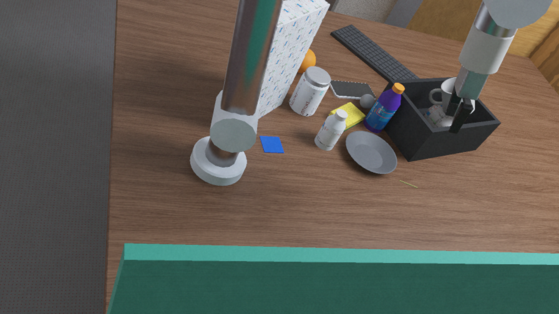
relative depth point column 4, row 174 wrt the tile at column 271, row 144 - 63 cm.
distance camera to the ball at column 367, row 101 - 141 cm.
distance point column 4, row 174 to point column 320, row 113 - 124 cm.
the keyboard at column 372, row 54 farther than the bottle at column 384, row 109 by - 32 cm.
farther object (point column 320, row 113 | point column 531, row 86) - Point column 531, row 86.
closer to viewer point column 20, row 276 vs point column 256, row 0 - Point column 256, row 0.
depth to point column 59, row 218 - 178 cm.
